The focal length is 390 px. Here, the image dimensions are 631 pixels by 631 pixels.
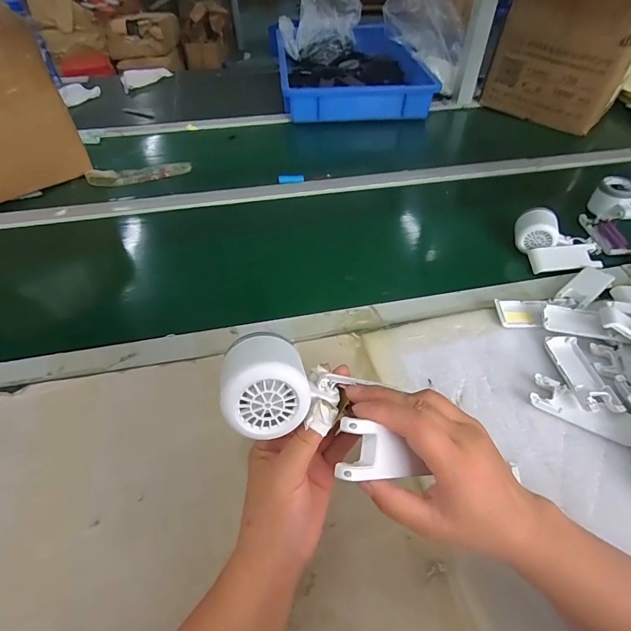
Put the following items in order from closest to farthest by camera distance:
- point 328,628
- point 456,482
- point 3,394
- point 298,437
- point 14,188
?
point 456,482
point 298,437
point 328,628
point 3,394
point 14,188

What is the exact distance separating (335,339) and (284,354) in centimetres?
22.7

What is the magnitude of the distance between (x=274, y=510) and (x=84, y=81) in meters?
1.30

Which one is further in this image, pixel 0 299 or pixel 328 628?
pixel 0 299

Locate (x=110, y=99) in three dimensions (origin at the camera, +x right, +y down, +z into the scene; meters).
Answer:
(-0.560, -0.589, 1.068)

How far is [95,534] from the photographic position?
1.137 ft

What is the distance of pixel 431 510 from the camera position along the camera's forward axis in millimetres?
249

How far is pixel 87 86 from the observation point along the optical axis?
3.515ft

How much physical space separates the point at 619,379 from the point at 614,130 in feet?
2.97

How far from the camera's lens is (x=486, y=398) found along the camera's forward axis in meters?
0.44

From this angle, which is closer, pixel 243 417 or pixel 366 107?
pixel 243 417

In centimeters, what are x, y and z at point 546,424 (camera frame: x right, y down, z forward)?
(24.9, 11.8, 42.1)

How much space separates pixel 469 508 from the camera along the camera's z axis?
239 millimetres

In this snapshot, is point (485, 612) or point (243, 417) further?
point (485, 612)

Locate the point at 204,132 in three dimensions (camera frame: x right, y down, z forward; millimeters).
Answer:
(-245, -401, 859)

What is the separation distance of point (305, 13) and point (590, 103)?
828 millimetres

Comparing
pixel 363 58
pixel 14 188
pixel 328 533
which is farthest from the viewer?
pixel 363 58

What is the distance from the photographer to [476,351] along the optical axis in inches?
18.65

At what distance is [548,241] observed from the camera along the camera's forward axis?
1.920ft

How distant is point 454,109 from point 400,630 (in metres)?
1.12

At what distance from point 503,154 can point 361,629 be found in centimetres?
111.1

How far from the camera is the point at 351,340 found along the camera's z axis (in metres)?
0.49

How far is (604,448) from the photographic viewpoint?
0.40 m
